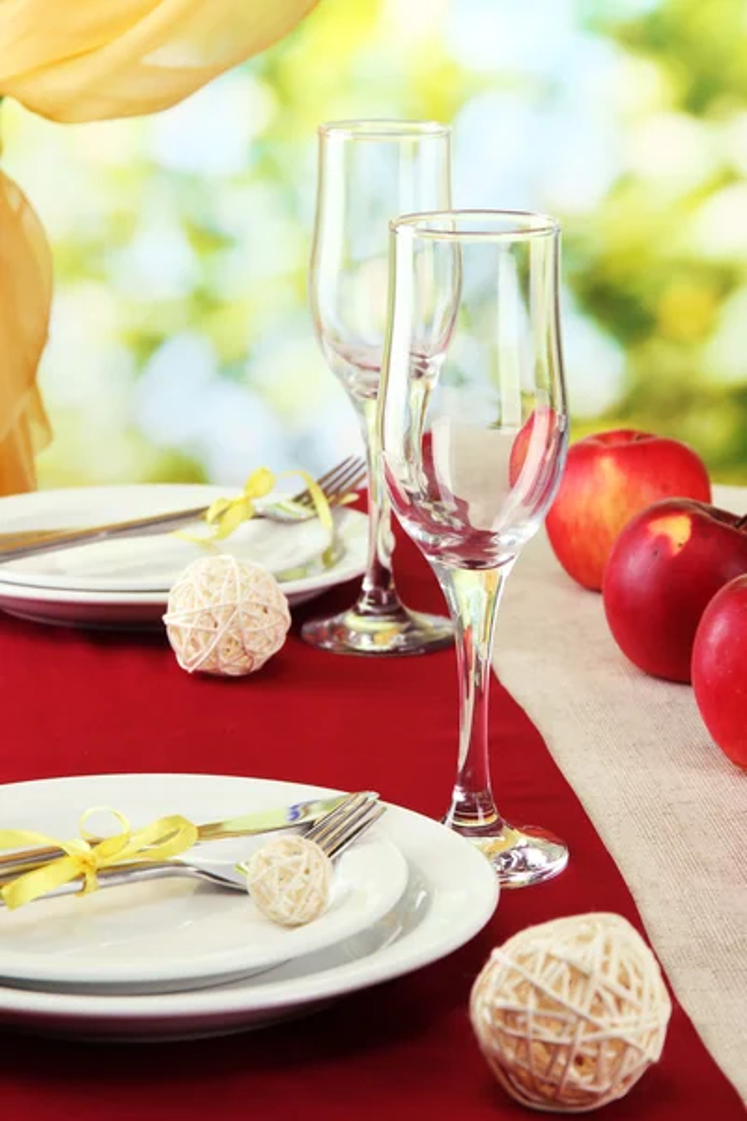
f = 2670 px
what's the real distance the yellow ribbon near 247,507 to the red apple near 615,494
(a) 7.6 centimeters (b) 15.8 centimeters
(b) 15.8 centimeters

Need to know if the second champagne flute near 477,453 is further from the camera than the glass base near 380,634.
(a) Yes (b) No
(b) No

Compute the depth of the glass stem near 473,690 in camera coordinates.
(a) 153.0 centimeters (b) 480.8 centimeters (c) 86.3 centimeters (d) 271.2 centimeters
(c) 86.3 centimeters

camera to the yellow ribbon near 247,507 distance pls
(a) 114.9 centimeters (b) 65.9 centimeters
(a) 114.9 centimeters

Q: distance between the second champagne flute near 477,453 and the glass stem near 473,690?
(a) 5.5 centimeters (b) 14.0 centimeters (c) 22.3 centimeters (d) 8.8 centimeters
(d) 8.8 centimeters

